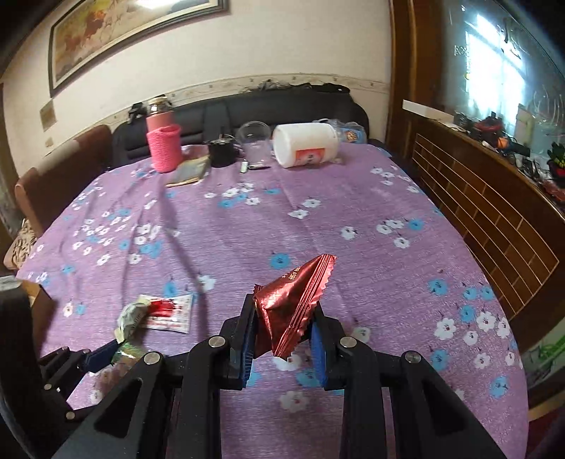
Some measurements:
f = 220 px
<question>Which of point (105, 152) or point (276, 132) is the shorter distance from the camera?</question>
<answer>point (276, 132)</answer>
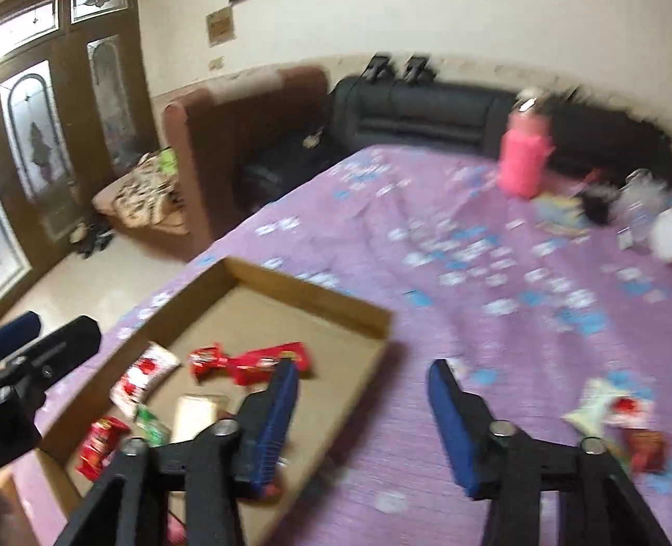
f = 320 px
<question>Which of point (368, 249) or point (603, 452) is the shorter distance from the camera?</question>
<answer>point (603, 452)</answer>
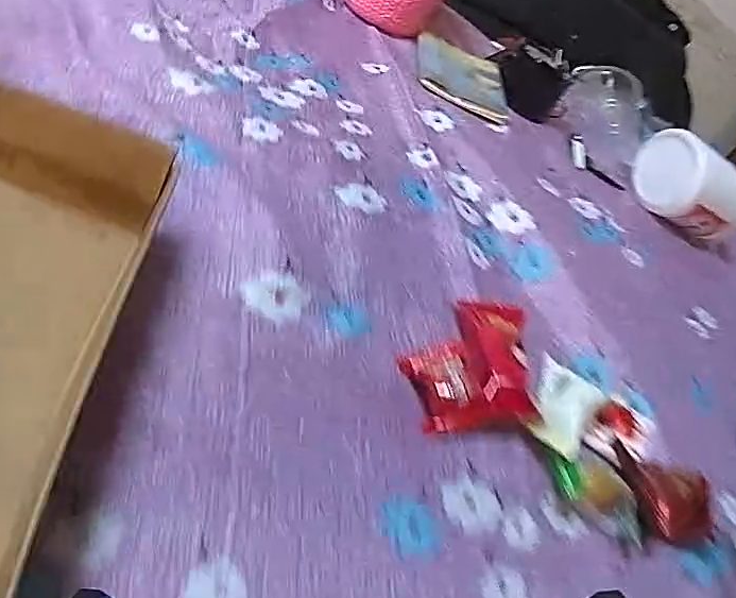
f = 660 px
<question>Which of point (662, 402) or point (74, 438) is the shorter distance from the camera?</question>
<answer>point (74, 438)</answer>
